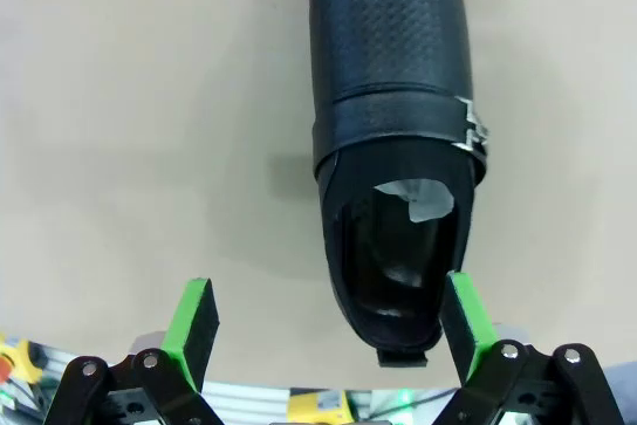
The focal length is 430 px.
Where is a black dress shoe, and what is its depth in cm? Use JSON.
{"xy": [399, 137], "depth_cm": 16.7}
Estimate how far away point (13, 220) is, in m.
0.297
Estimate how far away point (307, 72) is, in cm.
25.0
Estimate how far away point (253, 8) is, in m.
0.240
